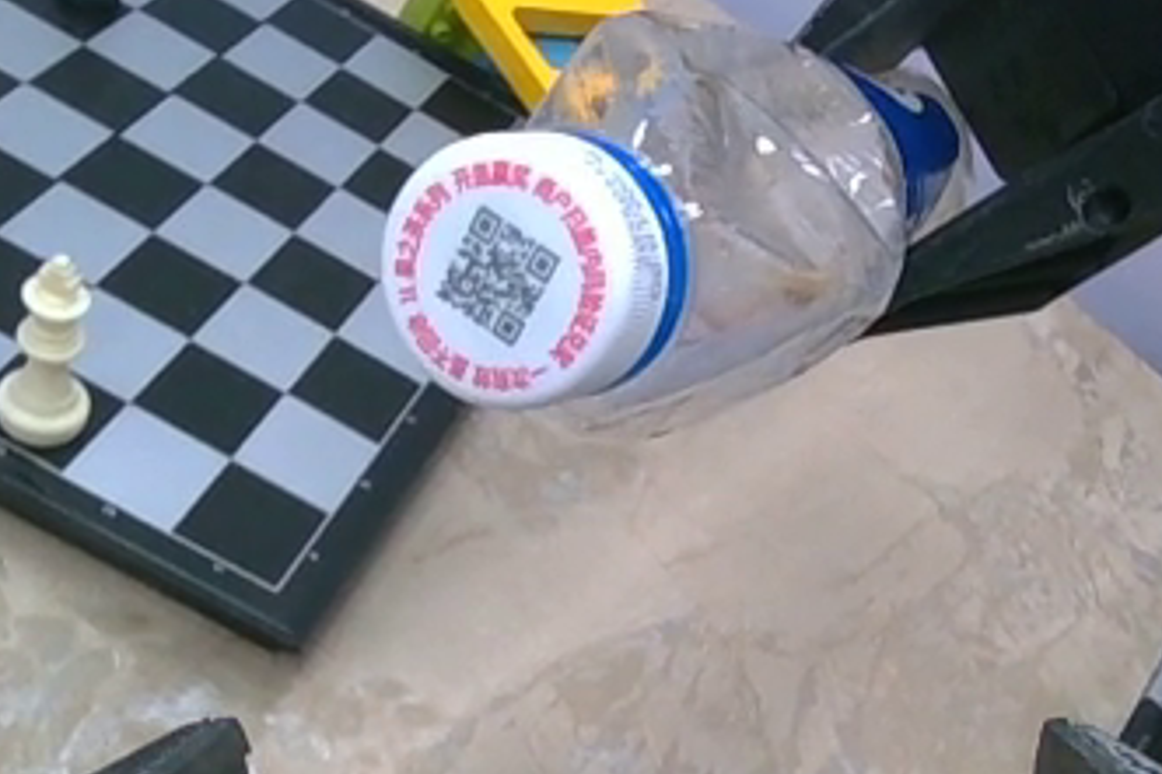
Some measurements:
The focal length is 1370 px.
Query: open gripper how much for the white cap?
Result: ~0.032 m
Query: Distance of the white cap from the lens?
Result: ~0.143 m
